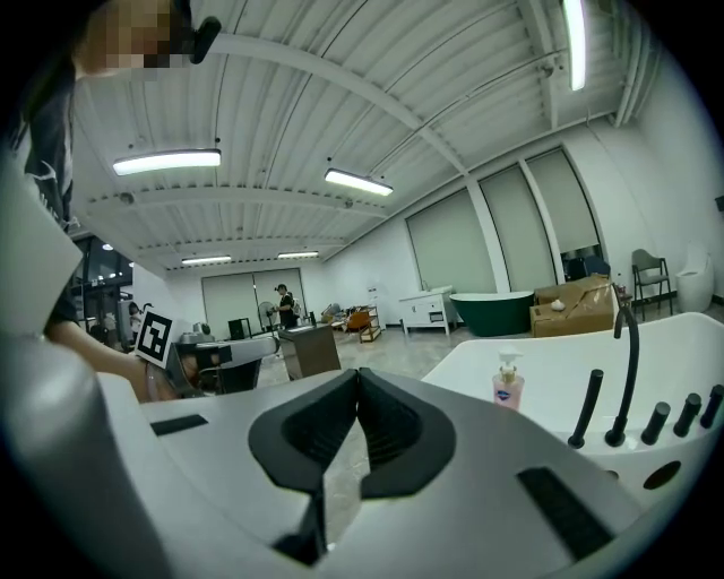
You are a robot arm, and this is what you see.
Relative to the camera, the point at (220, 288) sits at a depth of 446 centimeters.
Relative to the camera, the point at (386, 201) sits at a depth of 379 centimeters.
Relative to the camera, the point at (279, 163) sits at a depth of 198 centimeters.
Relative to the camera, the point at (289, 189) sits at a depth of 261 centimeters.
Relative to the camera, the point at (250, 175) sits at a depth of 202 centimeters.
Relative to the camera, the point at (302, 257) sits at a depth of 531 centimeters.
